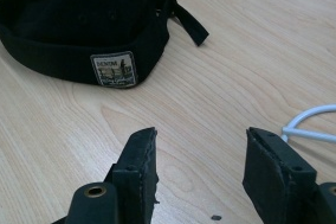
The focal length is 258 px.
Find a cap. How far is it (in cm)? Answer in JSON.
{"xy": [77, 43], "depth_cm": 21.3}
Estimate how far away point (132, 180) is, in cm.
7.3
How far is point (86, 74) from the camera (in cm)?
21.6
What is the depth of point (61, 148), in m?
0.183
